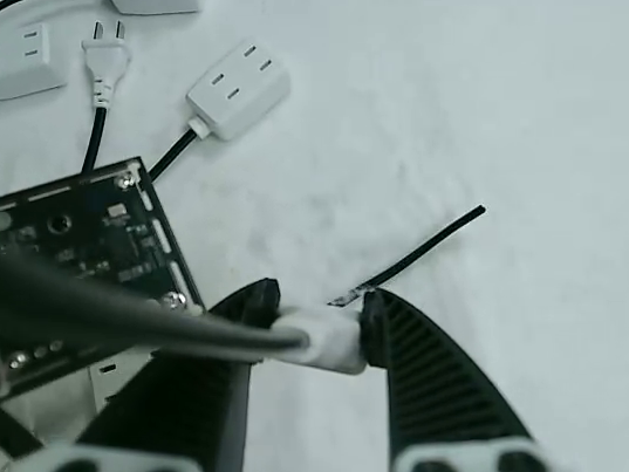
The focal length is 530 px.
[INFO] foreground pick, the point at <589, 66> vs the plug at <326, 341>: the plug at <326, 341>
[INFO] the point at <374, 95> distance to camera: 10.7 in
[INFO] line length the plug at <326, 341> to the point at <589, 66>: 8.8 in
